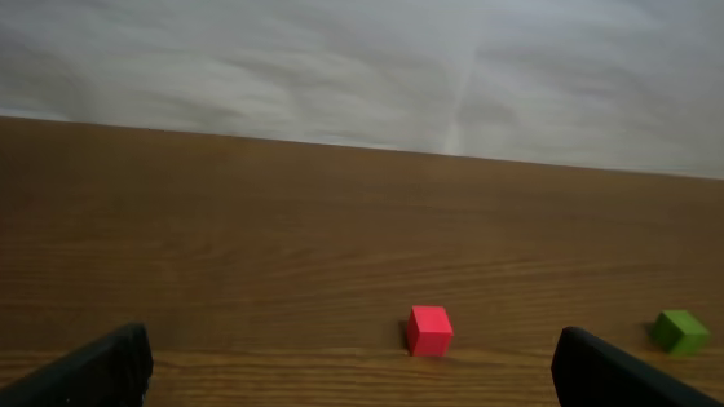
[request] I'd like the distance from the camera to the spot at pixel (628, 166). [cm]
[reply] 76.4 centimetres.
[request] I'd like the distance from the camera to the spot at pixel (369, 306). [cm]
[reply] 36.1 centimetres.
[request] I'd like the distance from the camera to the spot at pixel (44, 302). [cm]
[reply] 30.4 centimetres.
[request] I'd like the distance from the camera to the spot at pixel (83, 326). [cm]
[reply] 29.3 centimetres.
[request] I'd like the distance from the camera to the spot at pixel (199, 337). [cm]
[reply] 30.3 centimetres.
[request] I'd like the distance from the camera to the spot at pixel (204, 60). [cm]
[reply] 56.8 centimetres.
